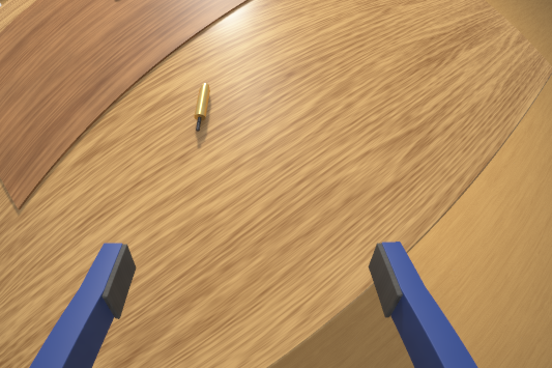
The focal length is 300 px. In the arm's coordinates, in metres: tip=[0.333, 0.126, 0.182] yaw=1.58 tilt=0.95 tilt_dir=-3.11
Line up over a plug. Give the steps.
Plug: at (202, 105)
Going straight down, the gripper lands at: (255, 275)
Gap right in the picture ≈ -0.047 m
Gap up in the picture ≈ 0.144 m
Picture right, in the arm's axes = (cos(yaw), sin(yaw)) = (cos(1.58), sin(1.58)) = (-0.009, 1.000)
Picture up, in the arm's axes = (-sin(yaw), cos(yaw)) = (-1.000, -0.009)
Move = gap right × picture right + gap up × picture up = -0.047 × (-0.009, 1.000) + 0.144 × (-1.000, -0.009) = (-0.144, -0.048) m
New position = tip + move = (0.333, 0.126) + (-0.144, -0.048) = (0.189, 0.078) m
Length of the move = √((-0.144)² + (-0.048)²) = 0.152 m
Lined up to begin with (within 0.02 m)? 0.152 ≥ 0.02, so no
